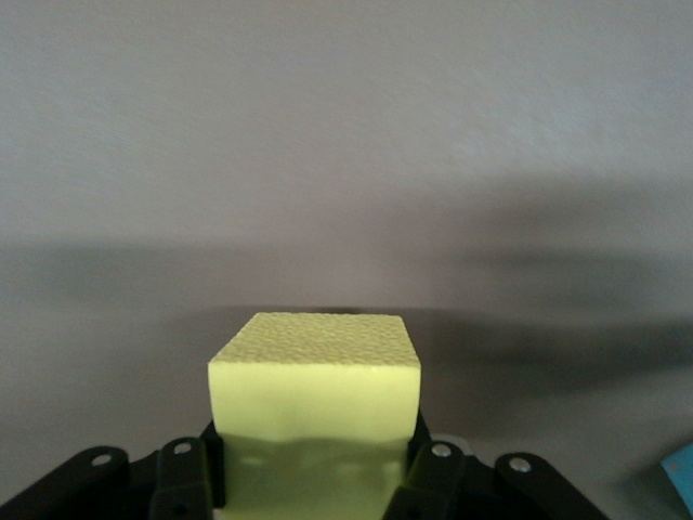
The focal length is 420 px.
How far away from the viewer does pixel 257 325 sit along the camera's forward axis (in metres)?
0.156

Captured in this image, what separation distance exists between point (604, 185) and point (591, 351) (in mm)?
89

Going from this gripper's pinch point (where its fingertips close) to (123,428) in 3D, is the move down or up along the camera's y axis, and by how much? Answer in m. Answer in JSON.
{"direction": "down", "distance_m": 0.026}

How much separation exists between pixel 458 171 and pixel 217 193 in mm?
120

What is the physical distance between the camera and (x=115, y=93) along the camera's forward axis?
0.198 m

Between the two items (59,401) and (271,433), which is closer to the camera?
(271,433)

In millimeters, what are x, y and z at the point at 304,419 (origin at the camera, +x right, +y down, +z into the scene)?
(-13, 45, 121)

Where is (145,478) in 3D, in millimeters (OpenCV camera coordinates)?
(-53, 55, 107)

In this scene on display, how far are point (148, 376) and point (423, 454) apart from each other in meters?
0.166

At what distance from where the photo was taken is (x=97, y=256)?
20.9cm

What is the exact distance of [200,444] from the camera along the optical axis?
116mm

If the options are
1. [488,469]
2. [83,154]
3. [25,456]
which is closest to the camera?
[488,469]

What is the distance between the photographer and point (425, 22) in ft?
0.649

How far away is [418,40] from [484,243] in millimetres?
104

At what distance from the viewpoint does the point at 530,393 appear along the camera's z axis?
0.230 metres

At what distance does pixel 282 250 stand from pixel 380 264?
0.166 ft

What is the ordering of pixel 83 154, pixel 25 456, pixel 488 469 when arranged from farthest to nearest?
pixel 25 456
pixel 83 154
pixel 488 469

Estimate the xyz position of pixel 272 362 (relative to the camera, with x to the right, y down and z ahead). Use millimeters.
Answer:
(-22, 28, 118)

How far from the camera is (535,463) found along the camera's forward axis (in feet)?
0.349

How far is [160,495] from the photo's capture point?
88 mm

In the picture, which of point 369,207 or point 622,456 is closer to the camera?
point 369,207

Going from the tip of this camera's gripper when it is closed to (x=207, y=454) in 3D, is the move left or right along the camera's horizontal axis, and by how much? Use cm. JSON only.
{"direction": "left", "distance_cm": 3.0}

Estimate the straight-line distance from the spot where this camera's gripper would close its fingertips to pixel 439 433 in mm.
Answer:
96

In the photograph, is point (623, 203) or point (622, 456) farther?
point (622, 456)

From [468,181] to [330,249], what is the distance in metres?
0.077

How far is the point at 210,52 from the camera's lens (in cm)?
19.7

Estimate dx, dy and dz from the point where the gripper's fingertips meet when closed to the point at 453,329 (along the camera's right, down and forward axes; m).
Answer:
(0.065, -0.028, 0.058)
